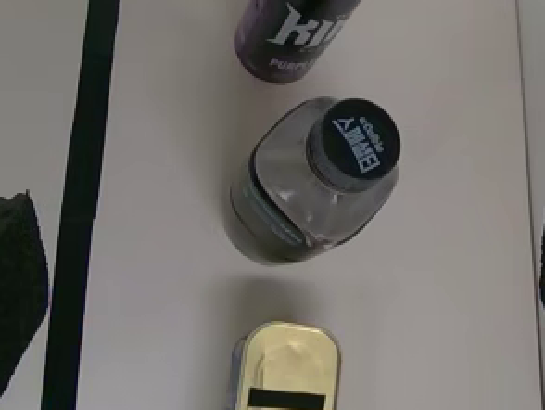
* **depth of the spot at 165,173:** 46 cm
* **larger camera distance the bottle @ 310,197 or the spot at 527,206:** The spot at 527,206
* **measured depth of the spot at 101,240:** 44 cm
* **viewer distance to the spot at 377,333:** 47 cm
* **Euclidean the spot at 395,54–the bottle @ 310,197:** 22 cm
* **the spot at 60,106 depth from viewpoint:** 46 cm
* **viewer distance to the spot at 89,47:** 47 cm
